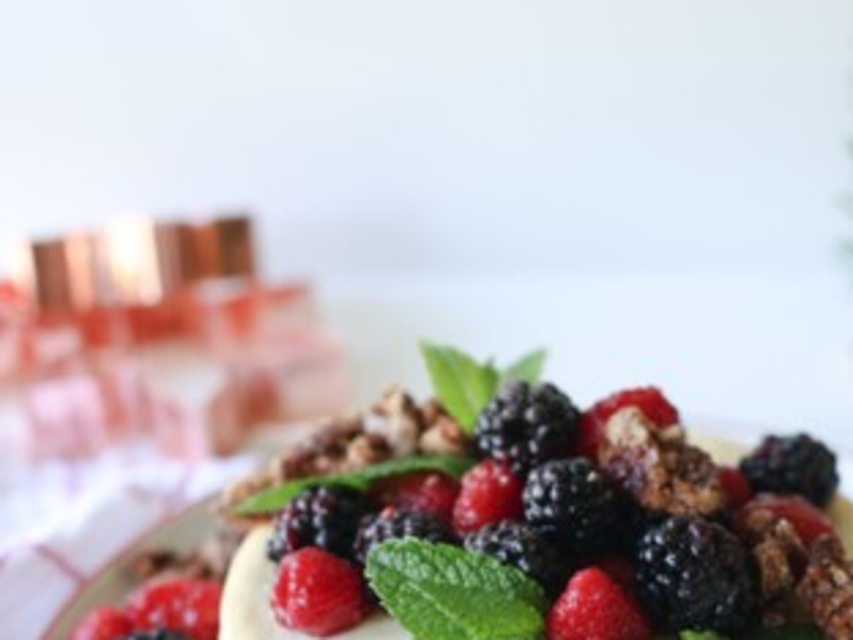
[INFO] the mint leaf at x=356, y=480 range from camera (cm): 58
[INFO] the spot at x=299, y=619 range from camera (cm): 56
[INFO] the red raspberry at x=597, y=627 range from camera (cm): 53
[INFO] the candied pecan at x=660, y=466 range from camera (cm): 55
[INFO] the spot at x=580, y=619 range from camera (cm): 53
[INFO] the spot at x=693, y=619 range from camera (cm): 54
